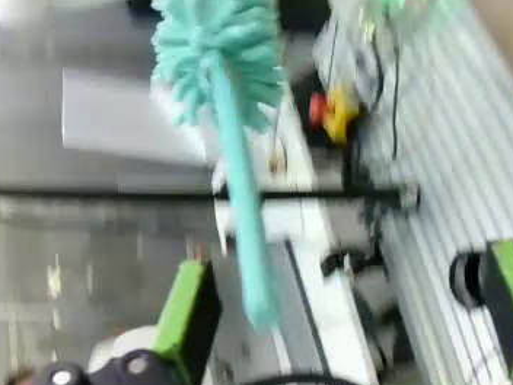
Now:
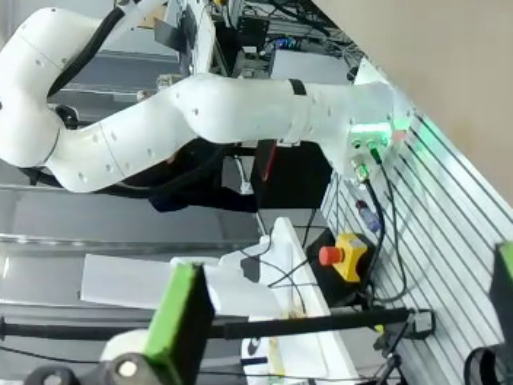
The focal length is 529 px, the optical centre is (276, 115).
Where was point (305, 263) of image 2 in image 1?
[292, 107]
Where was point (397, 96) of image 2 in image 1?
out of view
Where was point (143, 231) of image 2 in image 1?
[117, 41]
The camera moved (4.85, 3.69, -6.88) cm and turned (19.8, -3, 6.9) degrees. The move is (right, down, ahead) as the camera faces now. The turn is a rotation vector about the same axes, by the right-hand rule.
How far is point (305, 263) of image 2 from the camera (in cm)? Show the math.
Same point in image 1: (292, 107)
Lens distortion: small
Without the rotation = (292, 107) rotated by (-19.8, 3, -6.9) degrees = (332, 292)
Parallax in y = 292 - 263 = 29 px
Pixels from centre = 292 - 115 = 177 px
Depth = (focal length · move down - pixels from centre · move ahead) / parallax = (529 · 3.69 - 177 · (-6.88)) / 29 = (1952.01 - (-1217.76)) / 29 = 3169.77 / 29 = 109.3 cm
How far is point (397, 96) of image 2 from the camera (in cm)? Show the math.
Same point in image 1: out of view, so can't triangulate
Estimated depth ≈ 91.6 cm
